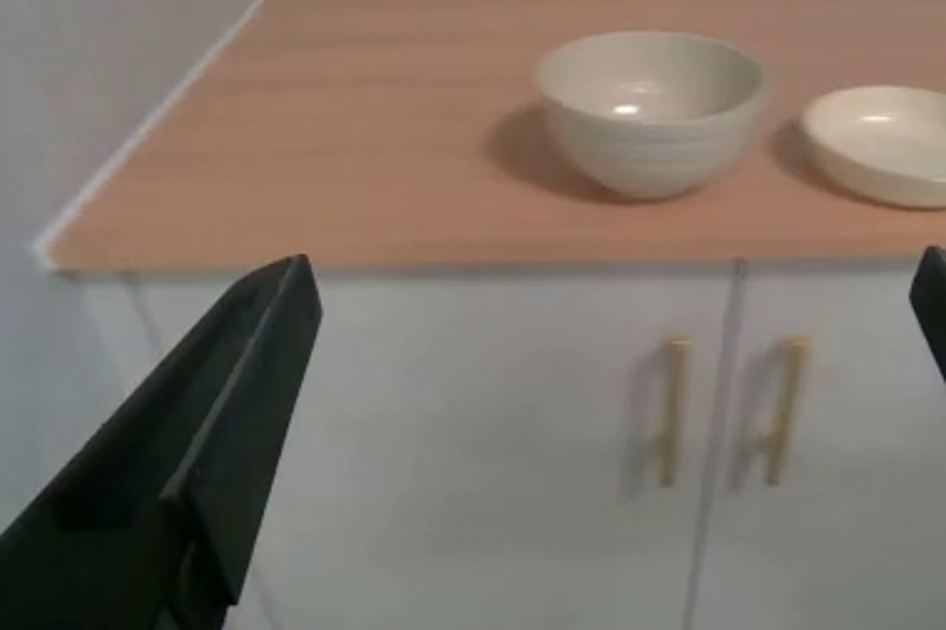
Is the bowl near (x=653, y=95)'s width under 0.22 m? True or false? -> true
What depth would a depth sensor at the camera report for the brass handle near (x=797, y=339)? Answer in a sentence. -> From where the picture was taken, the brass handle near (x=797, y=339) is about 0.542 m away.
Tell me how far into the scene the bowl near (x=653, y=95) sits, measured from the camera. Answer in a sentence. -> The camera's distance to the bowl near (x=653, y=95) comes out to 0.562 m.
